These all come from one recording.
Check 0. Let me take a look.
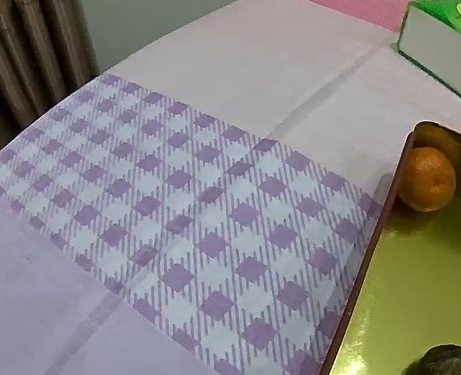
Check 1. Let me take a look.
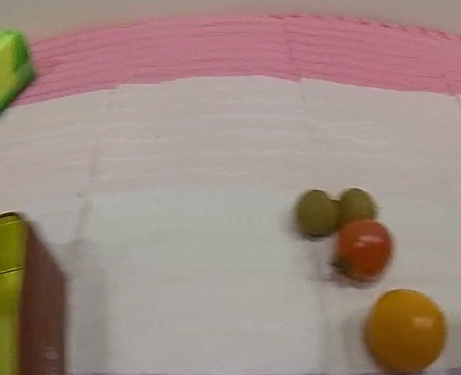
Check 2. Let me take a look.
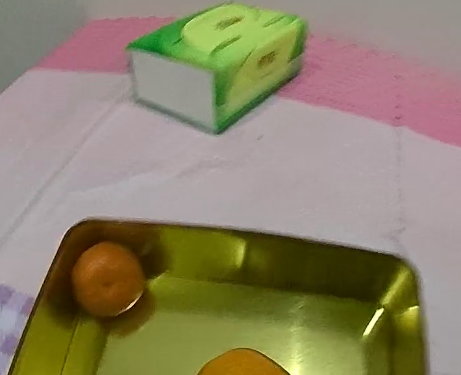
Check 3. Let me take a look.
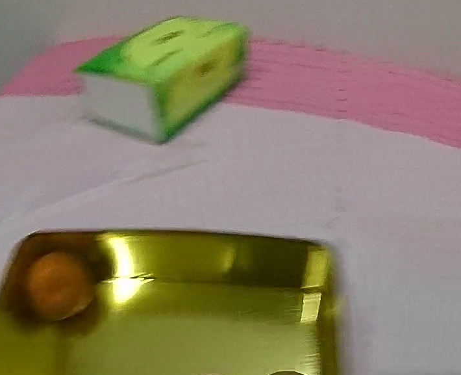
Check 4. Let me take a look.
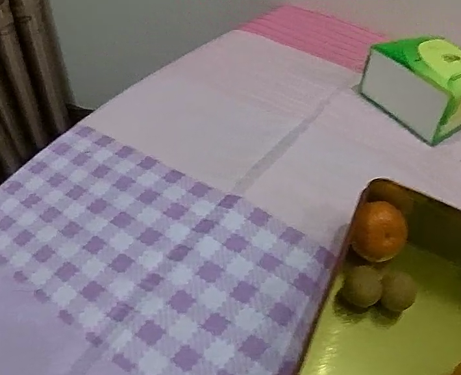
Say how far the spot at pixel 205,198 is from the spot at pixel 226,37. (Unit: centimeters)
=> about 27.6 cm
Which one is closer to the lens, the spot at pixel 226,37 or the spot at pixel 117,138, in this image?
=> the spot at pixel 117,138
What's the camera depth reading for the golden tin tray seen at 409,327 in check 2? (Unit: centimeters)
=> about 16.3 cm
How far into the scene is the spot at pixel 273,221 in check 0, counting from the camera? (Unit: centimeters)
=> about 22.3 cm
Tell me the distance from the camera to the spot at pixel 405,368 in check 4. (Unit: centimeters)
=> about 19.7 cm
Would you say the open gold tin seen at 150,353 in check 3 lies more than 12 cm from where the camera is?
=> yes
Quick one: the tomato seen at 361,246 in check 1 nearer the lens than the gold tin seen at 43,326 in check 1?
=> no
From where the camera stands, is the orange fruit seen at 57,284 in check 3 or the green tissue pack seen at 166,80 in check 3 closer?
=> the orange fruit
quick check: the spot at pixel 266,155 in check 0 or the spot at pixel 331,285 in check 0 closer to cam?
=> the spot at pixel 331,285 in check 0
